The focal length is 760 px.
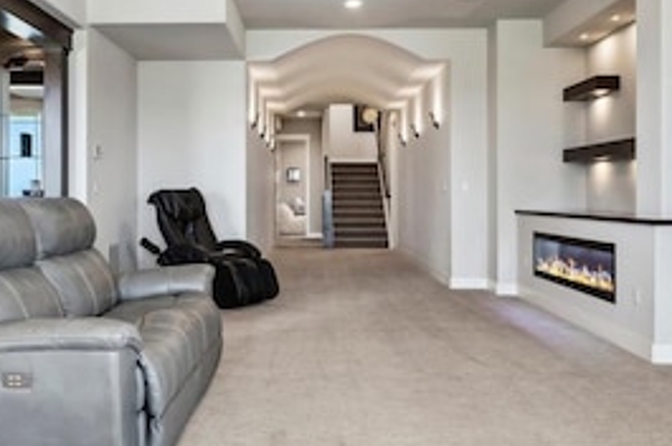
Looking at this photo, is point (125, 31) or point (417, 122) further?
point (417, 122)

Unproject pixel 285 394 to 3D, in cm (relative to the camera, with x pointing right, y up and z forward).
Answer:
(-26, -85, 385)

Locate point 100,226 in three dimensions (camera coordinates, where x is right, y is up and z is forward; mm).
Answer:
(-2108, -28, 6726)

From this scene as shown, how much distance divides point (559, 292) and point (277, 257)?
6.33 m

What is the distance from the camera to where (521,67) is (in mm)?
7753

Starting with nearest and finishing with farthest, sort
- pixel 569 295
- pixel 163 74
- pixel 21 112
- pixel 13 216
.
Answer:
pixel 13 216
pixel 569 295
pixel 163 74
pixel 21 112

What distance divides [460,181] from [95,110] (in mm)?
3902

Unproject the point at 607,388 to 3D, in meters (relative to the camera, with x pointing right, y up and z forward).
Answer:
(1.40, -0.86, 4.04)

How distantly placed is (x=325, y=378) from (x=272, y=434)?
3.30 feet

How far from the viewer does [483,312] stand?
6.55 metres

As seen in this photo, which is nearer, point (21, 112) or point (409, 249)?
point (21, 112)

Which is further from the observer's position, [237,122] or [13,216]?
[237,122]

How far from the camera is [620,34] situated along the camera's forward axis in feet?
22.4

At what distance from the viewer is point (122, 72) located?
750 cm

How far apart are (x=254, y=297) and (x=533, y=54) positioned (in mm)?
3736

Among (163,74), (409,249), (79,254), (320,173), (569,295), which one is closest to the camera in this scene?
(79,254)

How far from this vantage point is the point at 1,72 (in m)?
7.82

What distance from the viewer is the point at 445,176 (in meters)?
8.66

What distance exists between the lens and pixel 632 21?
21.2ft

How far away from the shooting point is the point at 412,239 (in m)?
11.6

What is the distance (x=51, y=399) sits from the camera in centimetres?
233

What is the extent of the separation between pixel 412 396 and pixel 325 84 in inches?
328

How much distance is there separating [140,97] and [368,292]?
321 cm
